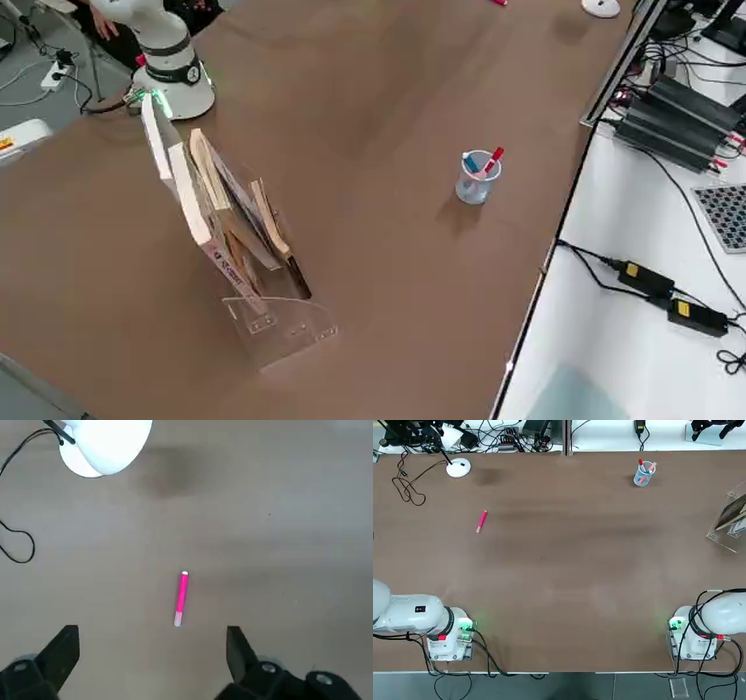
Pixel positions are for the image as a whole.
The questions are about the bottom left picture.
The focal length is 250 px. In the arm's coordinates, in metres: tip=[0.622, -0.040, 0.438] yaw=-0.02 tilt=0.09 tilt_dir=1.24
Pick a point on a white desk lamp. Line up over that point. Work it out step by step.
White desk lamp: at (99, 429)
Spot straight below the gripper: (162, 563)
Offset right in the picture: about -0.069 m
Offset up in the picture: about 0.185 m
Picture right, in the arm's axes = (cos(yaw), sin(yaw)) = (cos(-0.02), sin(-0.02)) = (1.000, -0.020)
Picture up, in the arm's axes = (-sin(yaw), cos(yaw)) = (0.020, 1.000)
Move = offset right * picture right + offset up * picture up = -0.069 * (1.000, -0.020) + 0.185 * (0.020, 1.000) = (-0.065, 0.186) m
Goal = tip + move = (0.622, -0.040) + (-0.065, 0.186) = (0.557, 0.146) m
Distance to move = sqrt((-0.065)^2 + 0.186^2) = 0.197 m
Lined up before the move (within 0.02 m)? 0.197 >= 0.02, so no
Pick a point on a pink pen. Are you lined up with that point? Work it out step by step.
Pink pen: at (181, 598)
Spot straight below the gripper: (162, 563)
Offset right in the picture: about 0.044 m
Offset up in the picture: about -0.083 m
Picture right, in the arm's axes = (cos(yaw), sin(yaw)) = (cos(-0.02), sin(-0.02)) = (1.000, -0.020)
Picture up, in the arm's axes = (-sin(yaw), cos(yaw)) = (0.020, 1.000)
Move = offset right * picture right + offset up * picture up = 0.044 * (1.000, -0.020) + (-0.083) * (0.020, 1.000) = (0.042, -0.084) m
Goal = tip + move = (0.622, -0.040) + (0.042, -0.084) = (0.664, -0.124) m
Distance to move = sqrt(0.042^2 + (-0.084)^2) = 0.094 m
Lined up (within 0.02 m)? 0.094 >= 0.02, so no
